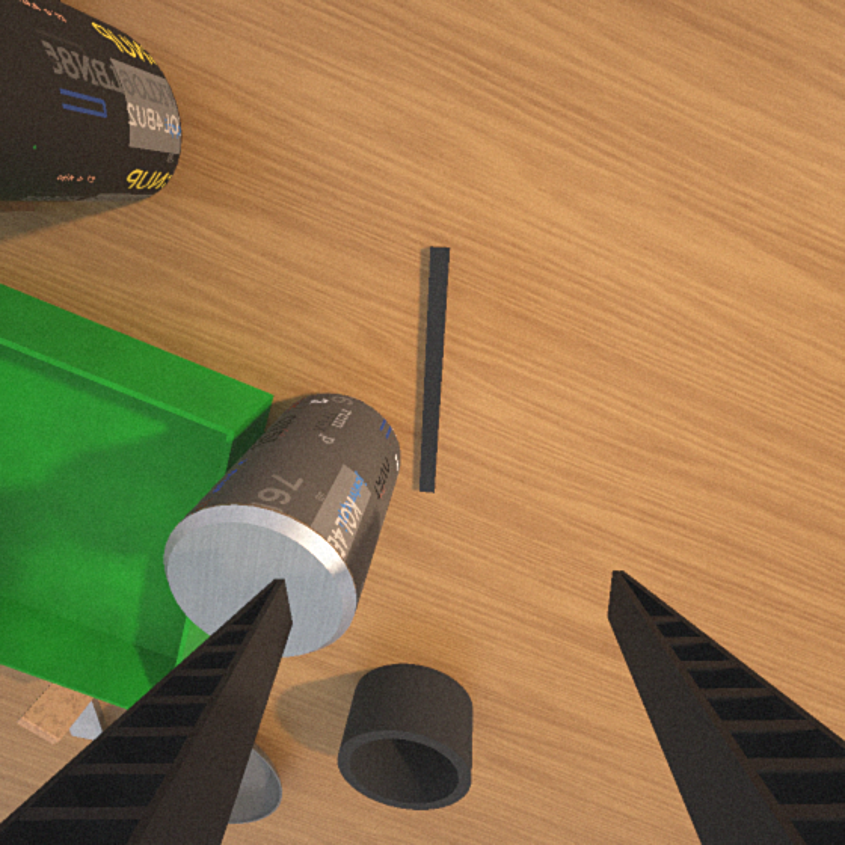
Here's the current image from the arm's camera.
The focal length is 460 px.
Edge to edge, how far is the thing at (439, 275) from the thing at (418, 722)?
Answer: 15 cm
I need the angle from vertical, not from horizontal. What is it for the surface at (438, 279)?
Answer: 89°
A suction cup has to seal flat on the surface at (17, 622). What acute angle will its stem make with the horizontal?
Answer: 0°
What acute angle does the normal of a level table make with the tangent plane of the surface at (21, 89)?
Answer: 0°
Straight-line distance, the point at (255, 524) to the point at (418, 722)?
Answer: 23 cm
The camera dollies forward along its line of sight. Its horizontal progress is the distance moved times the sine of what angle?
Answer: 27°
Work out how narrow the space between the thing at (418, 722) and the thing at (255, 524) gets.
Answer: 14 cm
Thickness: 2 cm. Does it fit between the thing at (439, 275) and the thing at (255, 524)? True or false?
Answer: false
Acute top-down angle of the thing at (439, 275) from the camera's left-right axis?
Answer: 88°
